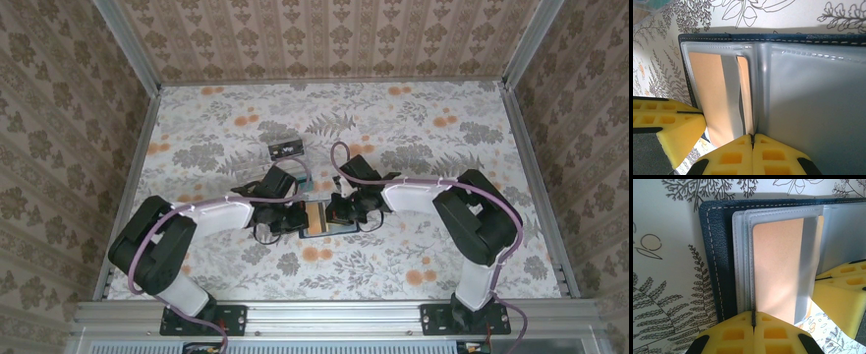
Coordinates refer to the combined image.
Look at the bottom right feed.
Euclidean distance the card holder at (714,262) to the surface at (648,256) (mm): 29
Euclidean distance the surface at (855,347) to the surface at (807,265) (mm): 245
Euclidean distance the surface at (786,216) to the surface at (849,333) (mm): 85
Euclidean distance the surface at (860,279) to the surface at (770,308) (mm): 62
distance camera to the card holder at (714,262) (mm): 74
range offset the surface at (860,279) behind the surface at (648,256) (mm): 30
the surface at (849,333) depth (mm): 91
